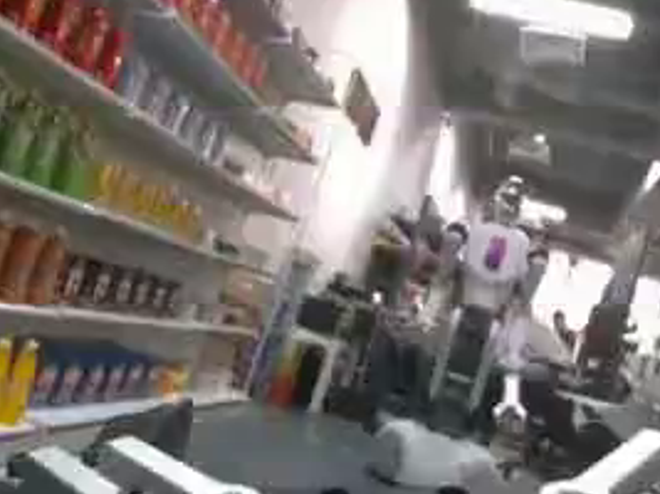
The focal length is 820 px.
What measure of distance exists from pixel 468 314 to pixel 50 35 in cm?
300.6

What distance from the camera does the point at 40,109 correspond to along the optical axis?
6.949 ft

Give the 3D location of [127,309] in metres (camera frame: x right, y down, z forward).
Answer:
(-0.789, 0.243, 3.213)

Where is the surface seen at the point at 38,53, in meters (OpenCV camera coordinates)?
(-0.668, -0.444, 1.866)

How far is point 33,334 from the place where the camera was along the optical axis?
101.52 inches

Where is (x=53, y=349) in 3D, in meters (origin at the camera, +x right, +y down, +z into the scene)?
(-0.905, 0.333, 2.697)

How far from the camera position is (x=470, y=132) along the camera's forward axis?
7.282m

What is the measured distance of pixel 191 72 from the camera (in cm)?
303.2

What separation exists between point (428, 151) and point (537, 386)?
323.9 centimetres

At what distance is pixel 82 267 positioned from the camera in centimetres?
281.4

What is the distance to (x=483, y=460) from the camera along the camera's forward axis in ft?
14.446

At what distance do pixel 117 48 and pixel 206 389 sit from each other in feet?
8.293

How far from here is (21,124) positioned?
201.2 cm

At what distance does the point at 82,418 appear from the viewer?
2.847 metres

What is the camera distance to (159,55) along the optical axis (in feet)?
9.370
